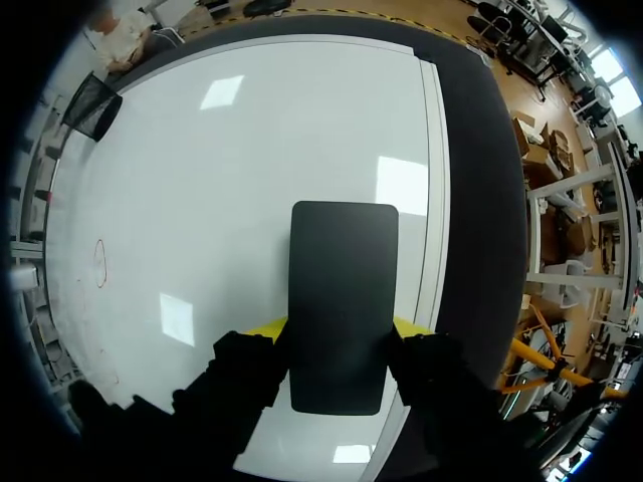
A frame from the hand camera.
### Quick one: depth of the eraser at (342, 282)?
3.5 in

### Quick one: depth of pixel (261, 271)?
5.1 in

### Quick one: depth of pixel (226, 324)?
5.0 in

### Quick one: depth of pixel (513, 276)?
5.2 in

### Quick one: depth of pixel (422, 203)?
5.2 in

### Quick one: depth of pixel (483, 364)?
5.1 in

